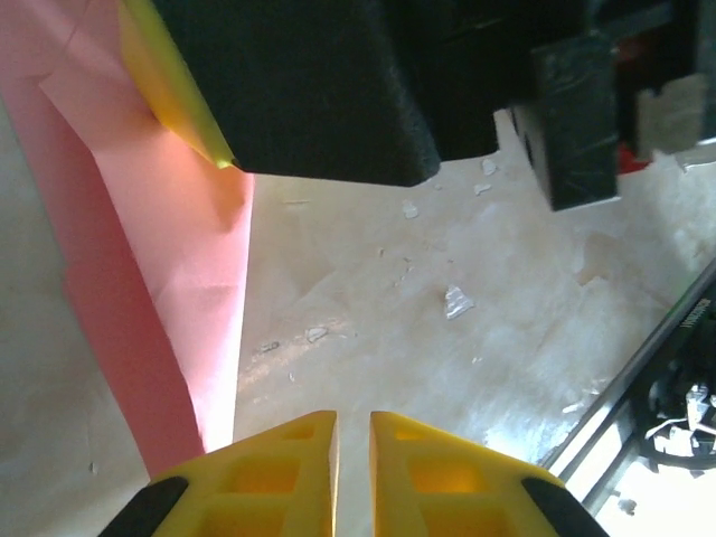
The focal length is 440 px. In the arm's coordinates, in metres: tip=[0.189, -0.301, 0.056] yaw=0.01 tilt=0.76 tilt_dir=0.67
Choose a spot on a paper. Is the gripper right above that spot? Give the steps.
Paper: pixel (167, 291)
Spot straight below the gripper: (265, 387)
Offset right in the image ≈ -0.028 m
Offset up in the image ≈ 0.029 m
Image right, in the arm's axes = (cos(yaw), sin(yaw)) = (cos(0.01), sin(0.01)) = (1.000, 0.010)
Image up, in the arm's axes = (-sin(yaw), cos(yaw)) = (-0.010, 1.000)
Move = offset right * image right + offset up * image up = -0.028 * (1.000, 0.010) + 0.029 * (-0.010, 1.000) = (-0.028, 0.029) m
Goal = tip + move = (0.189, -0.301) + (-0.028, 0.029) = (0.161, -0.272) m
Length of the move = sqrt((-0.028)^2 + 0.029^2) = 0.040 m
Lined up (within 0.02 m)? 0.040 >= 0.02, so no
